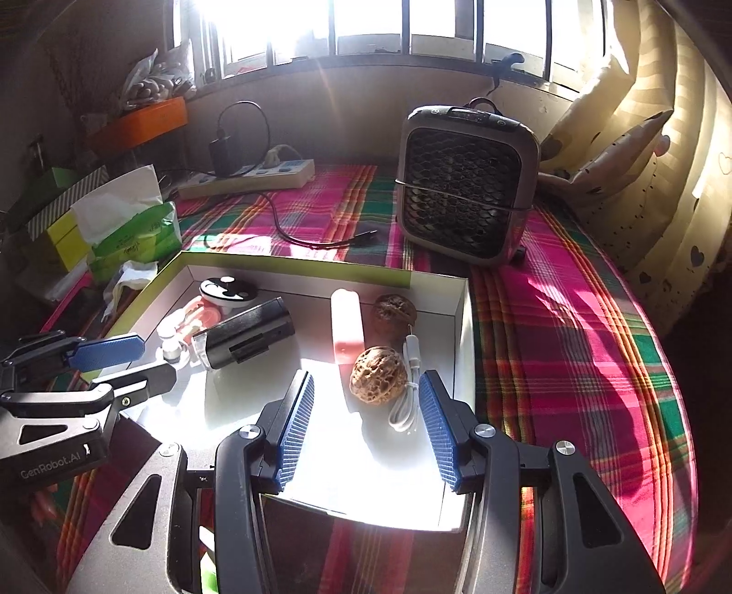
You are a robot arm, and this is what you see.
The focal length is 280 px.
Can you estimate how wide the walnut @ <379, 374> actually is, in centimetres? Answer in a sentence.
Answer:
For the walnut @ <379, 374>, the width is 3 centimetres.
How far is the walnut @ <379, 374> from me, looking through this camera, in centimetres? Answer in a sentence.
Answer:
Relative to the camera, the walnut @ <379, 374> sits at a depth of 14 centimetres.
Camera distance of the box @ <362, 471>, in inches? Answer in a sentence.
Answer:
Along the camera's viewing axis, the box @ <362, 471> is 5 inches out.
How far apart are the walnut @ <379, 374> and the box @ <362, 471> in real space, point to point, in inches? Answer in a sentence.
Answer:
The real-world distance between the walnut @ <379, 374> and the box @ <362, 471> is approximately 2 inches.
